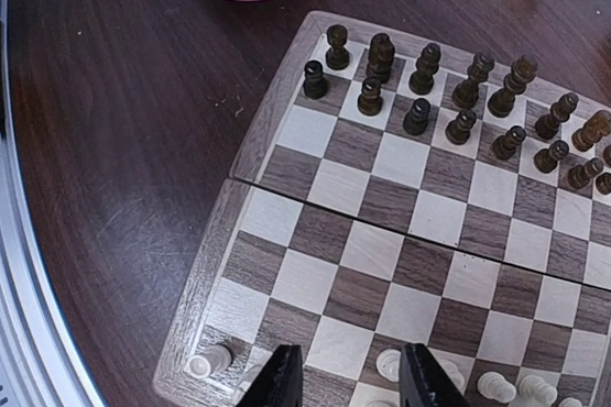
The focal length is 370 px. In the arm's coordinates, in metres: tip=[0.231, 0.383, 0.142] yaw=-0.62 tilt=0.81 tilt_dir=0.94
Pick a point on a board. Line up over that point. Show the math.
Board: pixel (360, 238)
Going straight down, the gripper lands at: (349, 338)
Offset right in the picture ≈ 0.007 m
Offset up in the picture ≈ 0.058 m
Picture right, in the arm's axes = (cos(yaw), sin(yaw)) = (cos(-0.62), sin(-0.62)) = (0.814, -0.581)
Picture up, in the arm's axes = (-sin(yaw), cos(yaw)) = (0.581, 0.814)
Move = offset right × picture right + offset up × picture up = 0.007 × (0.814, -0.581) + 0.058 × (0.581, 0.814) = (0.039, 0.043) m
New position = tip + move = (0.231, 0.383) + (0.039, 0.043) = (0.270, 0.426) m
Length of the move = √(0.039² + 0.043²) = 0.058 m
Lined up to begin with (within 0.02 m)? 0.058 ≥ 0.02, so no
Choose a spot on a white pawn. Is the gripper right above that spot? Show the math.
White pawn: pixel (492, 385)
Going straight down, the gripper lands at: (349, 338)
Offset right in the picture ≈ 0.077 m
Offset up in the picture ≈ -0.032 m
Picture right, in the arm's axes = (cos(yaw), sin(yaw)) = (cos(-0.62), sin(-0.62)) = (0.814, -0.581)
Picture up, in the arm's axes = (-sin(yaw), cos(yaw)) = (0.581, 0.814)
Move = offset right × picture right + offset up × picture up = 0.077 × (0.814, -0.581) + (-0.032) × (0.581, 0.814) = (0.044, -0.071) m
New position = tip + move = (0.231, 0.383) + (0.044, -0.071) = (0.275, 0.312) m
Length of the move = √(0.044² + (-0.071)²) = 0.084 m
Lined up (within 0.02 m)? 0.084 ≥ 0.02, so no
